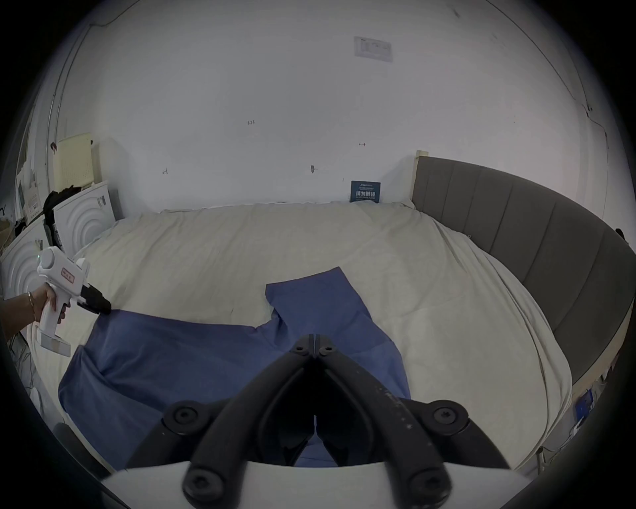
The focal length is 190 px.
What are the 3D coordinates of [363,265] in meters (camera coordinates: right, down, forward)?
(0.107, 0.024, 0.440)

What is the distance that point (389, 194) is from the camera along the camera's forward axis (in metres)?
1.036

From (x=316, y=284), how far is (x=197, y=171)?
1060 millimetres

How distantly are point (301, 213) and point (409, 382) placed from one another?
69.8 cm

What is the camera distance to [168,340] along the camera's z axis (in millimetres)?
234

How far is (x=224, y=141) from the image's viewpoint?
84.0 centimetres

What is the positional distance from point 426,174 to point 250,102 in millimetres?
990

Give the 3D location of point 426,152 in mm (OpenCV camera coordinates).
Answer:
(612, -581, 846)

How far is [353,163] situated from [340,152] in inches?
3.70

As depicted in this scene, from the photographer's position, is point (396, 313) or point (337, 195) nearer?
point (396, 313)

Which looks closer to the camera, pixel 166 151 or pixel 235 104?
pixel 235 104

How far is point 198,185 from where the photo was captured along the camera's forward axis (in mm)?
946

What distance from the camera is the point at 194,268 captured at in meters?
0.415

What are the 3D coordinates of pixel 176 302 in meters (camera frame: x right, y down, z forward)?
(-0.295, 0.099, 0.312)

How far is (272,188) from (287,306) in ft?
2.771

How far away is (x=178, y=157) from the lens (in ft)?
2.765

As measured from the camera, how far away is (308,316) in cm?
30.2

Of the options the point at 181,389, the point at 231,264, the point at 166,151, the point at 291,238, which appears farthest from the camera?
the point at 166,151

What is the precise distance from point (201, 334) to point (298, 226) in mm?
476

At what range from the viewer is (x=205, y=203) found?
1.005 m

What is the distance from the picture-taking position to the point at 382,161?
36.97 inches

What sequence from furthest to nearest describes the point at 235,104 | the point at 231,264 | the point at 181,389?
the point at 235,104 → the point at 231,264 → the point at 181,389

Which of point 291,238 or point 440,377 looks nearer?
point 440,377
